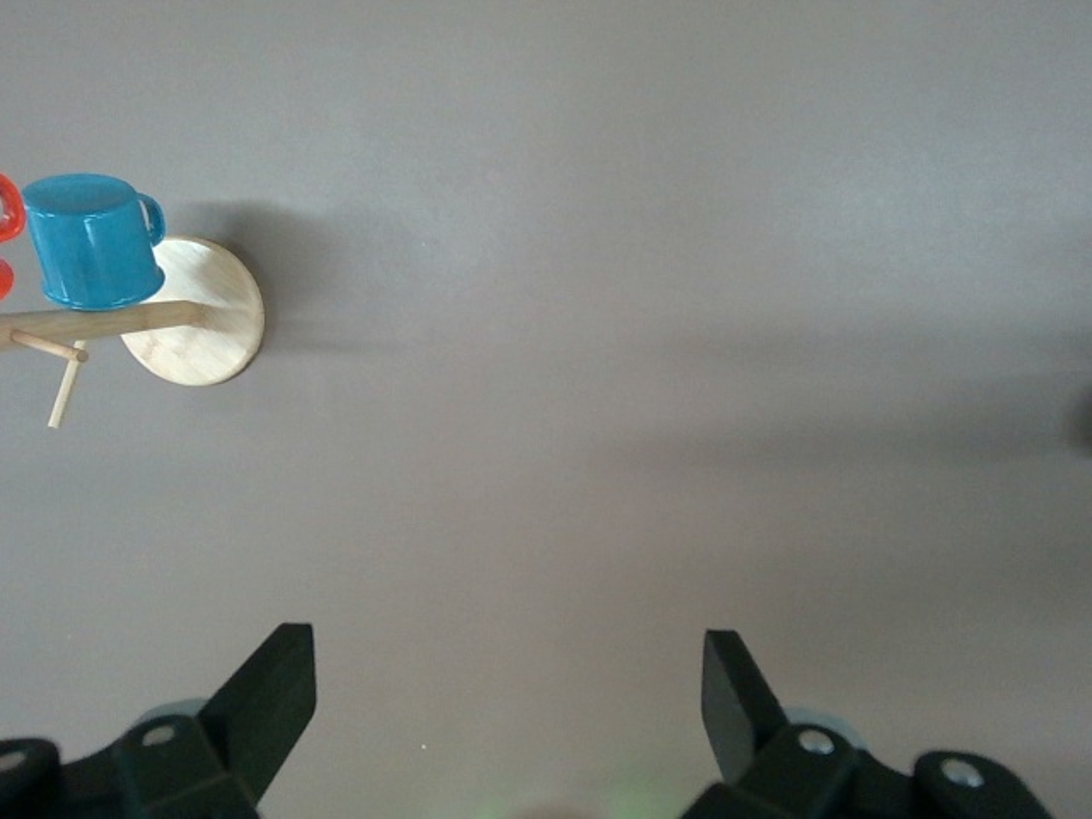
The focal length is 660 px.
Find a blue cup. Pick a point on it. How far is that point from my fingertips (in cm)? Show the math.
Where the fingertips would meet: at (509, 666), depth ≈ 16.4 cm
Blue cup: at (96, 229), depth ≈ 42.1 cm
Ahead = object depth − fingertip depth = 42.1 − 16.4 = 25.7 cm
Right of the fingertips ≈ -28.2 cm
Down from the fingertips ≈ -18.3 cm
Total distance = √(ahead² + right² + down²) = √(25.7² + (-28.2)² + (-18.3)²) = 42.3 cm
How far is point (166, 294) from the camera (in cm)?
57.2
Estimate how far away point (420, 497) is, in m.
0.622
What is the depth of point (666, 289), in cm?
57.5
